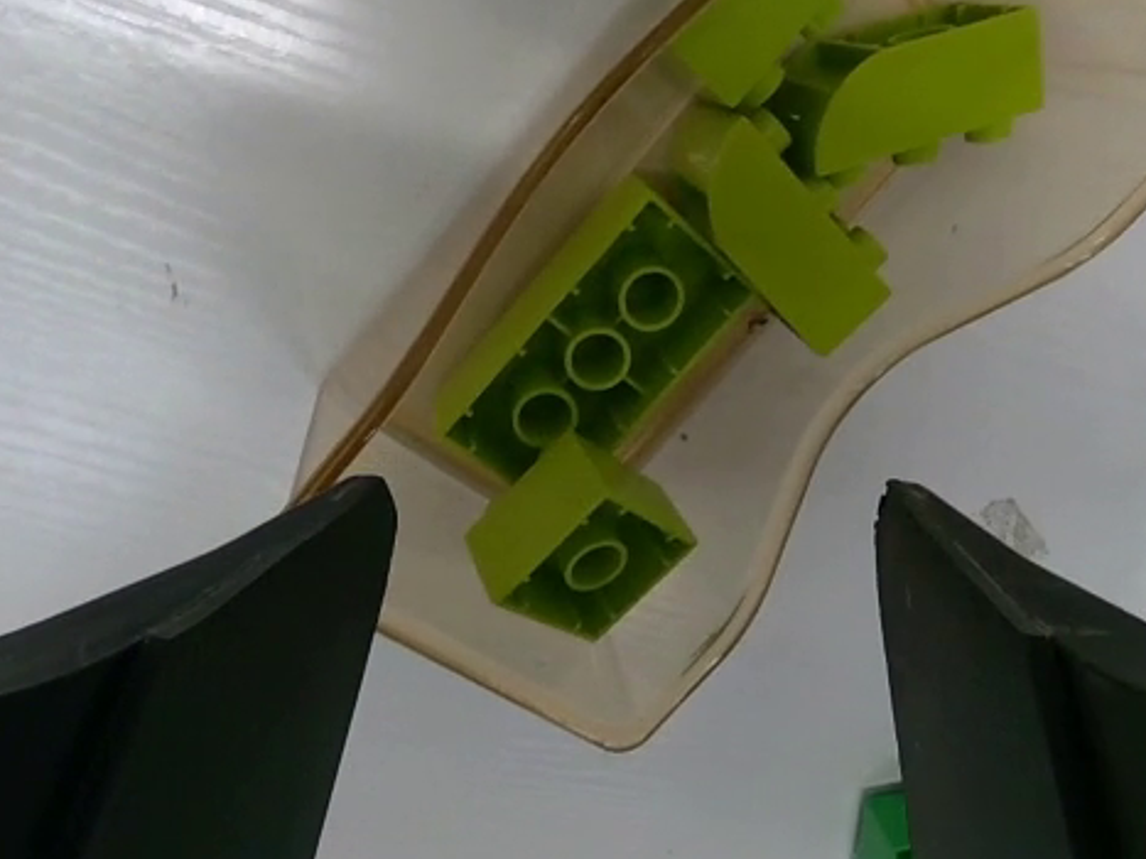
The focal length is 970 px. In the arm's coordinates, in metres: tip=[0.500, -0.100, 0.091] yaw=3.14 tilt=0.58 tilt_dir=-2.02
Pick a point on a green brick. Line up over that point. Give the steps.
Green brick: pixel (580, 541)
Spot straight below the gripper: (560, 398)
Offset right in the picture ≈ 0.000 m
Offset up in the picture ≈ -0.024 m
Picture right, in the arm's axes = (cos(yaw), sin(yaw)) = (cos(3.14), sin(3.14)) = (-1.000, 0.002)
Picture up, in the arm's axes = (-sin(yaw), cos(yaw)) = (-0.002, -1.000)
Move = offset right × picture right + offset up × picture up = 0.000 × (-1.000, 0.002) + (-0.024) × (-0.002, -1.000) = (0.000, 0.024) m
New position = tip + move = (0.500, -0.100) + (0.000, 0.024) = (0.500, -0.076) m
Length of the move = √(0.000² + 0.024²) = 0.024 m
Lined up before moving (within 0.02 m)? 0.024 ≥ 0.02, so no
